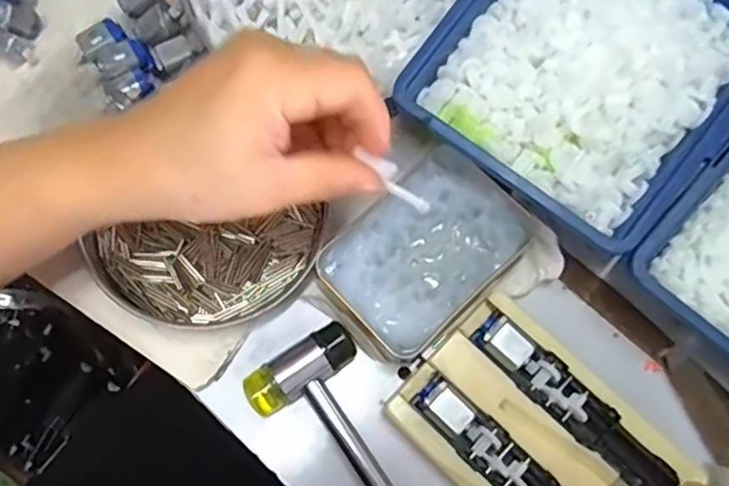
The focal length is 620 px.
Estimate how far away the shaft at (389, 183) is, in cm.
26.7
